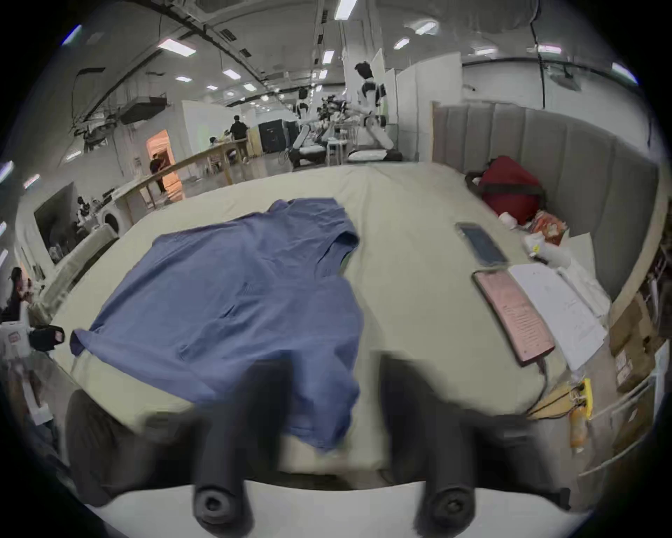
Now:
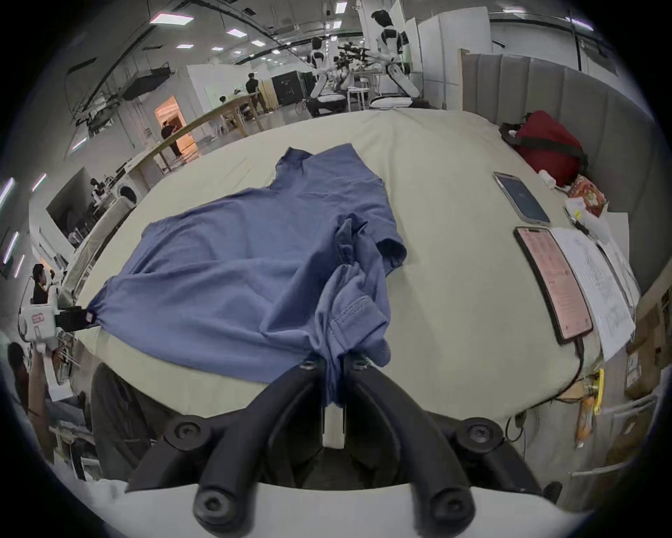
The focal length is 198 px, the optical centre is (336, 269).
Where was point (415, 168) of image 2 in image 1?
[385, 223]
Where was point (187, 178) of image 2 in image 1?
[174, 215]
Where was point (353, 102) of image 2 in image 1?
[332, 154]
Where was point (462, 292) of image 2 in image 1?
[425, 329]
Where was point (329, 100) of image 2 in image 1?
[310, 151]
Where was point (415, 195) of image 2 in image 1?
[384, 249]
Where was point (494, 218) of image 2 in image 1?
[454, 263]
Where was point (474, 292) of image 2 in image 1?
[435, 328]
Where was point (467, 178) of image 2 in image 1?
[431, 229]
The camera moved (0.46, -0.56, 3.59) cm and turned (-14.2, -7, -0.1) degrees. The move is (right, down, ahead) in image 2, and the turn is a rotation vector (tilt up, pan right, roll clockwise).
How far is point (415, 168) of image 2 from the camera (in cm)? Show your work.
Match in image 1: (385, 223)
Lens distortion: too large to triangulate
Estimated depth ≈ 31.2 cm
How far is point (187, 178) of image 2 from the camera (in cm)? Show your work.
Match in image 1: (174, 215)
Lens distortion: too large to triangulate
Estimated depth ≈ 66.1 cm
